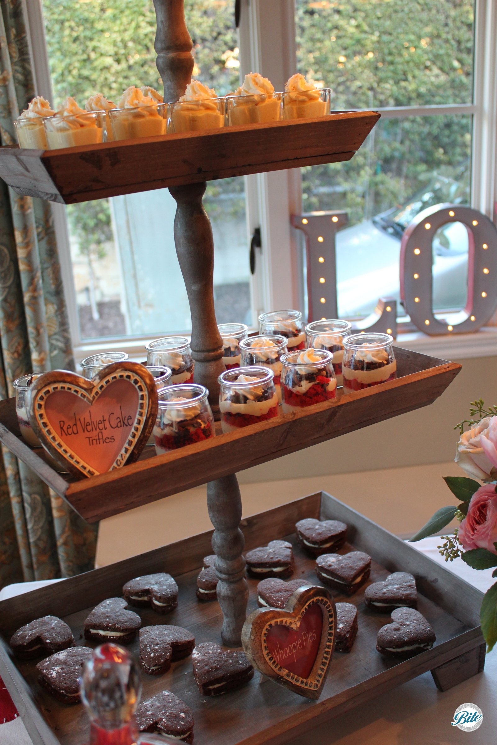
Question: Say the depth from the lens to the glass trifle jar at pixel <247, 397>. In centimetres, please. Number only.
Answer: 103.9

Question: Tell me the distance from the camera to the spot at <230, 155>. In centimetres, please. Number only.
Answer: 100.2

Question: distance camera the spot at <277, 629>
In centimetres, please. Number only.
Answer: 105.7

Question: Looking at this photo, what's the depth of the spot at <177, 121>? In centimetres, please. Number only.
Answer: 100.0

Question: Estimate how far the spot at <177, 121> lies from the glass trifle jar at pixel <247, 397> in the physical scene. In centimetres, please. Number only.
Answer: 28.4

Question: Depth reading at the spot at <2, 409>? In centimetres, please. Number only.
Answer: 113.1

